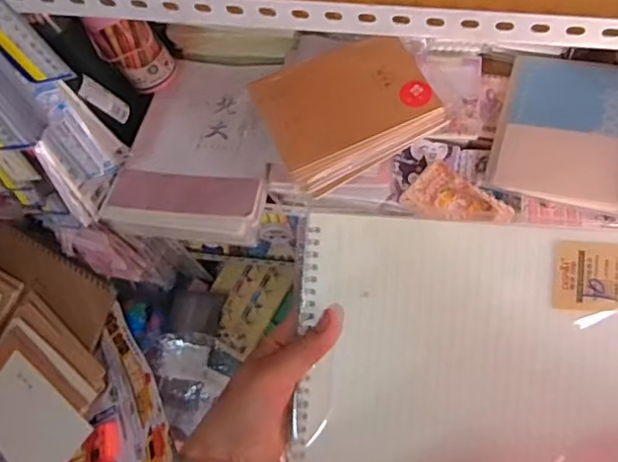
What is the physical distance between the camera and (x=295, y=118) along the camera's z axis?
2.214 ft

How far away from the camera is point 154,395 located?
1.01 meters

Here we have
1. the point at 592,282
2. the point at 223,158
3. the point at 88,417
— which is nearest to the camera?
the point at 592,282

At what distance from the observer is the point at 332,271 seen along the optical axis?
381 millimetres

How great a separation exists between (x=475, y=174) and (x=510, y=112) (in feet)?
0.37

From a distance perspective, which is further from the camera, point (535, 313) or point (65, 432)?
point (65, 432)

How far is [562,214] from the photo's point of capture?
66.8 centimetres

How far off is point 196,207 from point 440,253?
15.47 inches

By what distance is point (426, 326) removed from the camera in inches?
14.93

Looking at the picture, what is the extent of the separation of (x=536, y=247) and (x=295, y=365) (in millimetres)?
179

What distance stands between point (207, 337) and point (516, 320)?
788 millimetres

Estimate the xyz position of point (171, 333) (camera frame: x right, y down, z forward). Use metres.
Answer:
(-0.244, 0.184, 1.071)

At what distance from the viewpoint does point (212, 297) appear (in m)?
1.12

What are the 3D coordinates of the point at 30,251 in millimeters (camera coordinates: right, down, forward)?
(-513, 33, 1110)

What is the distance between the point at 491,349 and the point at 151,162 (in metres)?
0.51

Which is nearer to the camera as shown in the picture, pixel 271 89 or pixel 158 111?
pixel 271 89

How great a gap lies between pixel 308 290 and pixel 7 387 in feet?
2.92

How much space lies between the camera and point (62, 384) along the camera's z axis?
1.05 meters

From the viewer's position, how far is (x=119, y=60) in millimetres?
744

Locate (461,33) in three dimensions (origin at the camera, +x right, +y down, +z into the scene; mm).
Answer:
(113, -145, 384)

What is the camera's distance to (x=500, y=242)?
36.4 cm

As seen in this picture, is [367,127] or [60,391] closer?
[367,127]

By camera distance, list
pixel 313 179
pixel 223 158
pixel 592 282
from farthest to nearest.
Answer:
pixel 223 158, pixel 313 179, pixel 592 282
